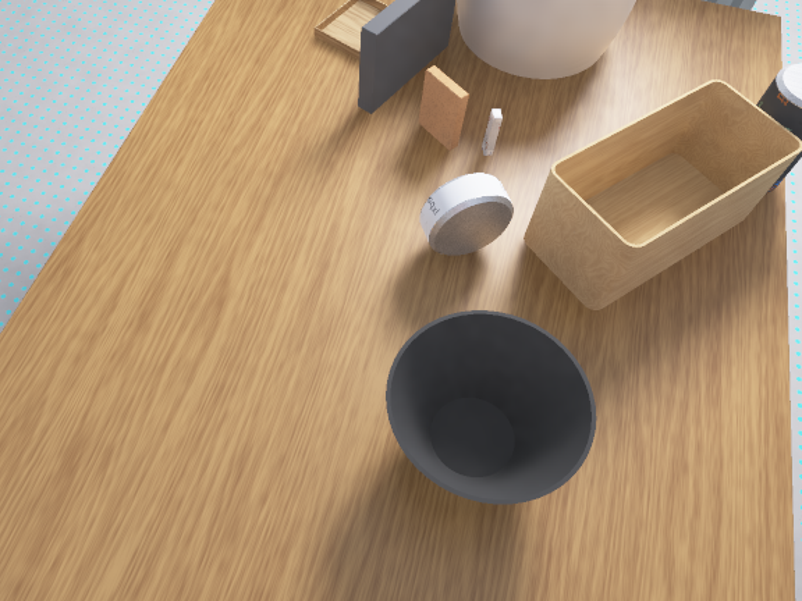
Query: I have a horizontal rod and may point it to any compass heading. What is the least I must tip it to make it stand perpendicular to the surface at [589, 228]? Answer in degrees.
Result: 0
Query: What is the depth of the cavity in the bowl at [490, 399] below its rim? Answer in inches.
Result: 3.0
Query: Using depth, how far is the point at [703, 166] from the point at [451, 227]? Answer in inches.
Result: 12.5
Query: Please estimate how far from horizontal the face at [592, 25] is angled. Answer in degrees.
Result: 86
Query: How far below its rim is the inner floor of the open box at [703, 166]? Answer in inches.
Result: 3.8
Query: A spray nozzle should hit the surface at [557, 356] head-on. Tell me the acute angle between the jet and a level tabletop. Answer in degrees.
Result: 27
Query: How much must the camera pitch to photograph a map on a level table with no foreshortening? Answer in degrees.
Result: 33
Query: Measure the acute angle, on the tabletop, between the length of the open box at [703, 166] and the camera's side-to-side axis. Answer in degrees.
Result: 35
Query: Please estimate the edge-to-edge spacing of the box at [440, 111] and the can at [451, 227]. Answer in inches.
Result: 4.0
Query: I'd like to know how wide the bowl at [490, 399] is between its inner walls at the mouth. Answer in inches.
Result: 6.0
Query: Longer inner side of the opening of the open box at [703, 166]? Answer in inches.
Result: 8.7
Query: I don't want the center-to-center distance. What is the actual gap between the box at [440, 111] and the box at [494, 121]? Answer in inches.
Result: 1.1
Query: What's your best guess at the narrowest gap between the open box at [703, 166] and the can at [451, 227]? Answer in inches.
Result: 0.9
